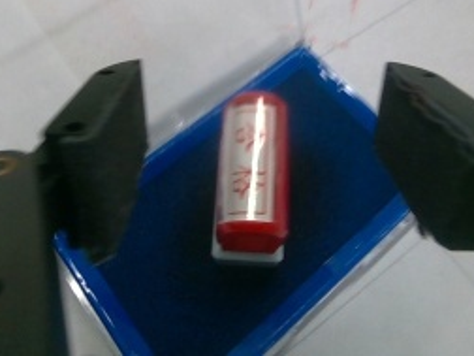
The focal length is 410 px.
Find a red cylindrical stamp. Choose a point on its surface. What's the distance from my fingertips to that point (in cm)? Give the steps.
Where the fingertips would meet: pixel (253, 112), depth ~ 10.8 cm
Red cylindrical stamp: pixel (251, 238), depth ~ 13.4 cm
Forward = object depth - fingertip depth = 13.4 - 10.8 = 2.6 cm
Right of the fingertips ~ 0.0 cm
Down from the fingertips ~ 4.0 cm
Total distance = sqrt(forward**2 + right**2 + down**2) = sqrt(2.6**2 + 0.0**2 + 4.0**2) = 4.8 cm
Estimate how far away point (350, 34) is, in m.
0.21
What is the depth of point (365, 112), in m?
0.17
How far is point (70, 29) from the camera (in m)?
0.21
